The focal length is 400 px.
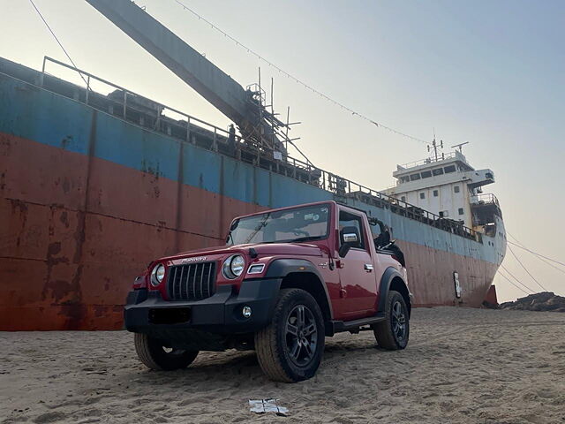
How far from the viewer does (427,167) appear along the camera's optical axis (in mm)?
33625

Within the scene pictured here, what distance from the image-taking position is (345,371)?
448cm

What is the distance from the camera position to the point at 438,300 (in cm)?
2419

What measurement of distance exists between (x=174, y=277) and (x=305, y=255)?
1.41 meters

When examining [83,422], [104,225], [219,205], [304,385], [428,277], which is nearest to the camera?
[83,422]

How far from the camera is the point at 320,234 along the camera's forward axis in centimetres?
493

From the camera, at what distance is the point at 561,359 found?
493 cm

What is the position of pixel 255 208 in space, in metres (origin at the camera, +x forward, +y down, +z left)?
(14.58, -0.11, 0.98)

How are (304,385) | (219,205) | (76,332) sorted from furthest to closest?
1. (219,205)
2. (76,332)
3. (304,385)

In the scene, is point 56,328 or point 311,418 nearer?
point 311,418

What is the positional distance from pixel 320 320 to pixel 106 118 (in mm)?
8956

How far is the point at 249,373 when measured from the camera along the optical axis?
4.35 metres

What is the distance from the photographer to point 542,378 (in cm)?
396

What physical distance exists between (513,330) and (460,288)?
2021cm

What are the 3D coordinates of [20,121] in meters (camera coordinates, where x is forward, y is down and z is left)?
(8.77, -1.99, 5.76)

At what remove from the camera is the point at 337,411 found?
3150 millimetres

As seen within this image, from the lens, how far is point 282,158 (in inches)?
705

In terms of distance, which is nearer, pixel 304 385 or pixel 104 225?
pixel 304 385

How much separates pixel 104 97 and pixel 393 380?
11249 millimetres

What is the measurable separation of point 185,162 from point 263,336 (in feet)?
31.4

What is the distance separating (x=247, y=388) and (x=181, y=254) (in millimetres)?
1512

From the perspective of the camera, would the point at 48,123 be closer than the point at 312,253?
No

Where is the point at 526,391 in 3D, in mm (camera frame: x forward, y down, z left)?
(3441, 1550, -2107)
